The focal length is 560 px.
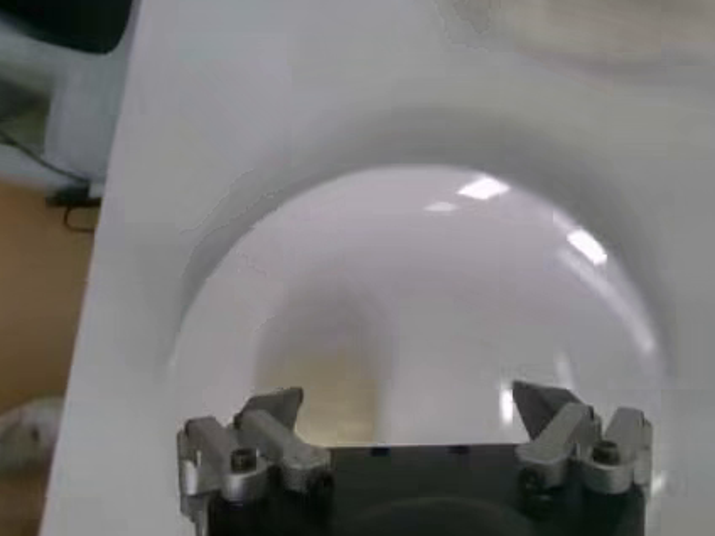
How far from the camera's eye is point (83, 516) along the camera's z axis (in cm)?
36.0

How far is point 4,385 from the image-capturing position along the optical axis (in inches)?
43.82

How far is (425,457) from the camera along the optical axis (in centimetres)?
16.4

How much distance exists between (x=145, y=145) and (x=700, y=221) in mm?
371

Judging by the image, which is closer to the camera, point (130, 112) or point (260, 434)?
point (260, 434)

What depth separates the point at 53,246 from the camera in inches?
43.98

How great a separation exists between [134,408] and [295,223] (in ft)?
0.519

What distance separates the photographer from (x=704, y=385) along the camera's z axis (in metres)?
0.356

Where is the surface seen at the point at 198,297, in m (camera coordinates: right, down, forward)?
(-0.095, 0.018, 0.339)

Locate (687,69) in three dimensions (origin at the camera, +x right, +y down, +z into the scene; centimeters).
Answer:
(22.5, -13.5, 36.4)

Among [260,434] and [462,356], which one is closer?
[260,434]

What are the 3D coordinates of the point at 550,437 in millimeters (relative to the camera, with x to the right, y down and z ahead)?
(58, 51, 161)

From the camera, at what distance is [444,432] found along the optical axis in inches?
14.01

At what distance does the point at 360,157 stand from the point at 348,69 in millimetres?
58

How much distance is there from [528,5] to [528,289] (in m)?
0.188

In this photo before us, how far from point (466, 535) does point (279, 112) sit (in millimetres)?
300

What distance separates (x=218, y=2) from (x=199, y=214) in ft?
0.454

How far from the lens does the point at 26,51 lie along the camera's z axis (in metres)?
0.889

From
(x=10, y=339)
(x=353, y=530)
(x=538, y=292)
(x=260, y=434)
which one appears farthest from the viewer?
(x=10, y=339)

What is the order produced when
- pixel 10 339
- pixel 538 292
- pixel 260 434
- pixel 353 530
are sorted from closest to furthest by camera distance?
1. pixel 353 530
2. pixel 260 434
3. pixel 538 292
4. pixel 10 339

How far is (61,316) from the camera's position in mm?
1115

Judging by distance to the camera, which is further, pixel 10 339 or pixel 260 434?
pixel 10 339

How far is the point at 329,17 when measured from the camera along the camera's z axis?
368 mm
